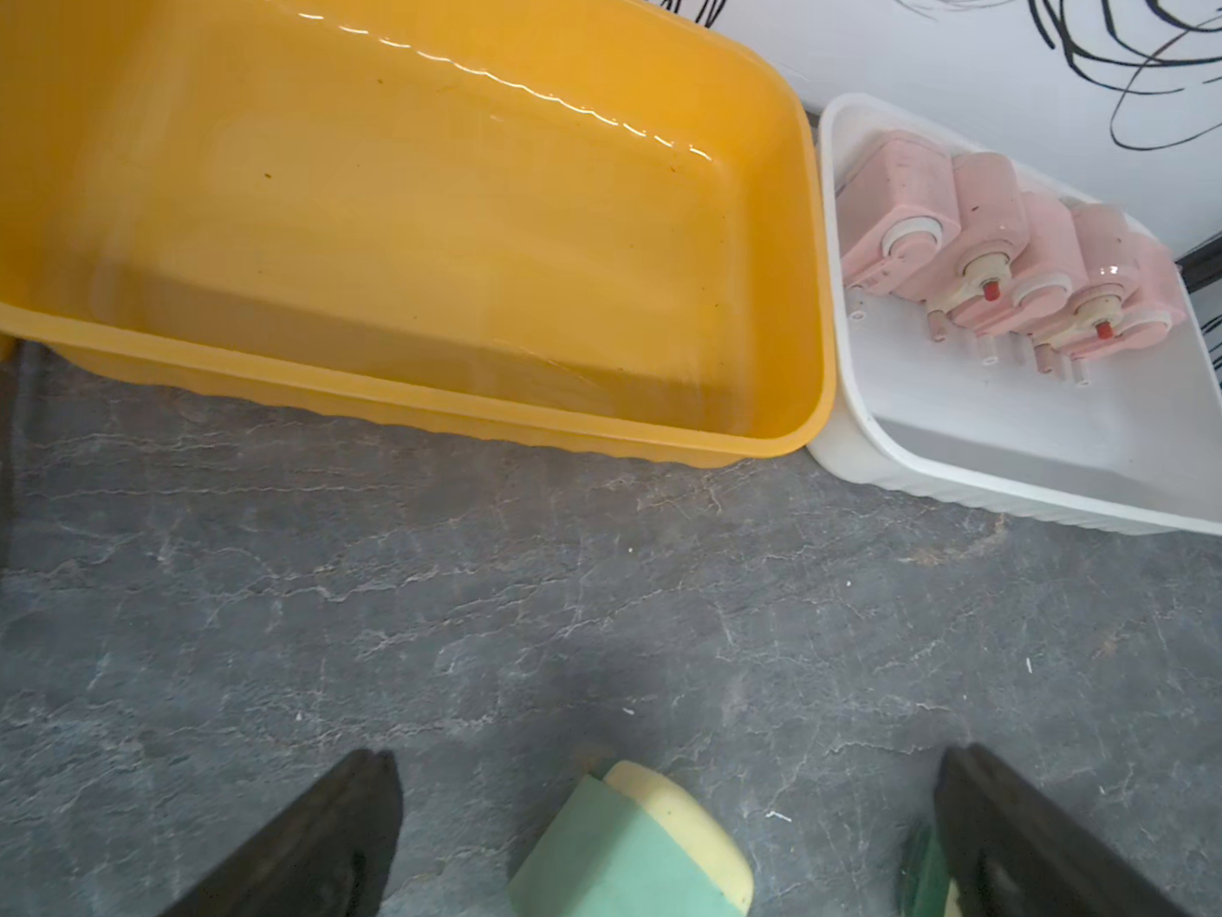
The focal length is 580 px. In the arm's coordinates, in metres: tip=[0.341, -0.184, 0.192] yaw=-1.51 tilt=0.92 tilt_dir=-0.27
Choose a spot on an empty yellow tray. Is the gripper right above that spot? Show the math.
Empty yellow tray: at (379, 401)
Where the gripper would land: (498, 722)
Gap right in the image ≈ -0.063 m
Gap up in the image ≈ 0.102 m
Image right, in the arm's axes = (cos(yaw), sin(yaw)) = (cos(-1.51), sin(-1.51)) = (0.061, -0.998)
Image up, in the arm's axes = (-sin(yaw), cos(yaw)) = (0.998, 0.061)
Move = gap right × image right + gap up × image up = -0.063 × (0.061, -0.998) + 0.102 × (0.998, 0.061) = (0.098, 0.069) m
Target = tip + move = (0.341, -0.184) + (0.098, 0.069) = (0.439, -0.115) m
Distance to move = √(0.098² + 0.069²) = 0.120 m
Lined up (within 0.02 m)? 0.120 ≥ 0.02, so no
